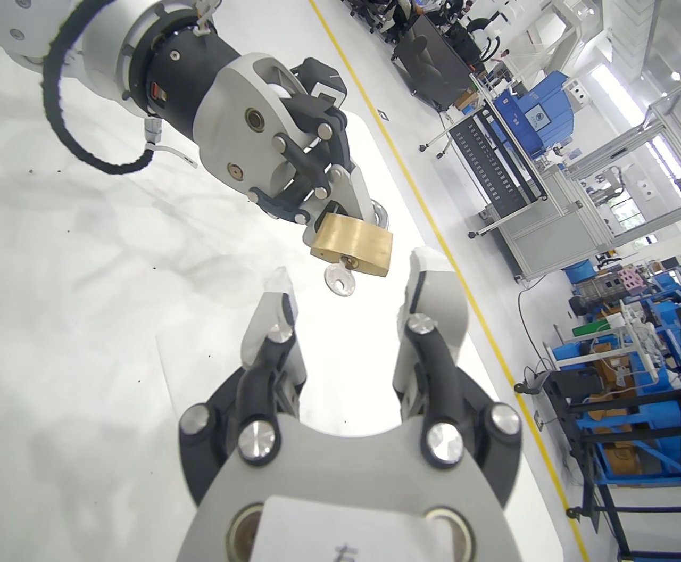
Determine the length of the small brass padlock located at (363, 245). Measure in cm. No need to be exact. 5 centimeters
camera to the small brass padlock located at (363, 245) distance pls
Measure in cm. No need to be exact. 15 centimeters
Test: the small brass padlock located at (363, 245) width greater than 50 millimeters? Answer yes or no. No
